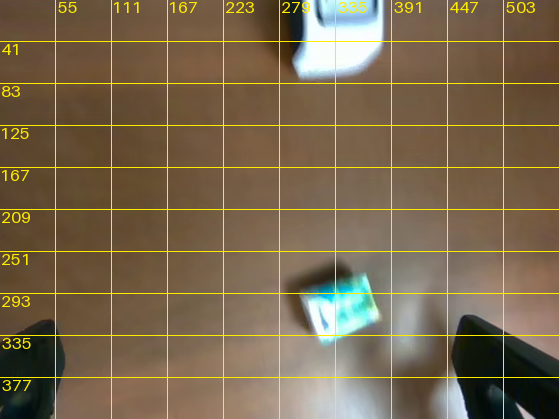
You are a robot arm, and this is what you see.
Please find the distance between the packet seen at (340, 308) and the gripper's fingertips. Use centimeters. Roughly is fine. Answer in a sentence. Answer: That's about 34 cm.
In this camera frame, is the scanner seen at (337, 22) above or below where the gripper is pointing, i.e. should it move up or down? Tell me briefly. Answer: Up from the camera's view.
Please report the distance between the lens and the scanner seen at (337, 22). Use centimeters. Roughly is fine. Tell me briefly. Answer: Looks like 40 cm.
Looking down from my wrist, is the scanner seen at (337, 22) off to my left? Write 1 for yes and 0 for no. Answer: 0
